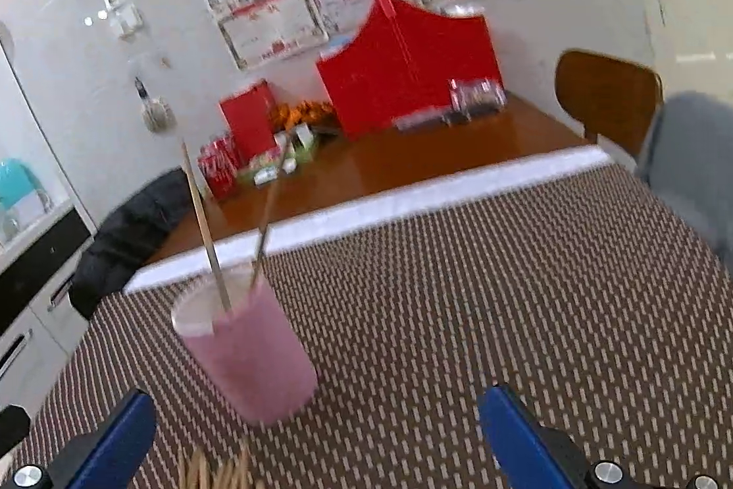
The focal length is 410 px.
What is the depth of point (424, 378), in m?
0.301
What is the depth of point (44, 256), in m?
1.200
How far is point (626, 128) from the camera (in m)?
0.558
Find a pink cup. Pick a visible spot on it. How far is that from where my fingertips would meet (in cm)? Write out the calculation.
Where the fingertips would meet: pixel (322, 386), depth ≈ 12.9 cm
Pink cup: pixel (249, 351), depth ≈ 28.7 cm
Ahead = object depth - fingertip depth = 28.7 - 12.9 = 15.8 cm
Right of the fingertips ≈ -5.1 cm
Down from the fingertips ≈ 1.9 cm
Total distance = √(ahead² + right² + down²) = √(15.8² + (-5.1)² + 1.9²) = 16.7 cm
